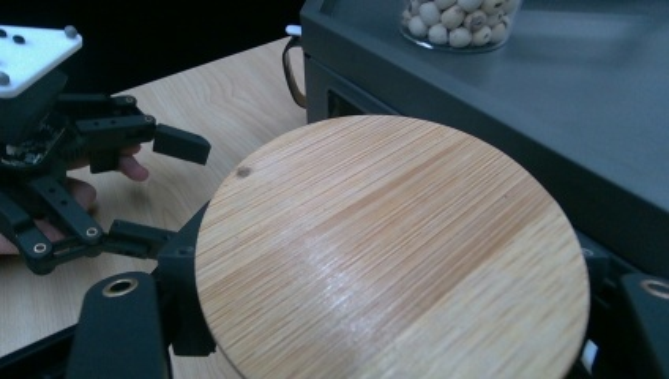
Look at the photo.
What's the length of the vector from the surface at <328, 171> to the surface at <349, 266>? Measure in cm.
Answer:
2.6 centimeters.
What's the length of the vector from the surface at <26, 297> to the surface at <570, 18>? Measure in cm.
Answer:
42.0 centimeters.
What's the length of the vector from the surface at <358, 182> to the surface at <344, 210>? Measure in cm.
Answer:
0.9 centimeters.
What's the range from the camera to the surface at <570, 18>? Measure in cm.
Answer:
21.3 centimeters.
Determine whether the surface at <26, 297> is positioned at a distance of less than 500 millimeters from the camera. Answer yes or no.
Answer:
Yes.
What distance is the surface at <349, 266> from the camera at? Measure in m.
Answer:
0.068 meters.
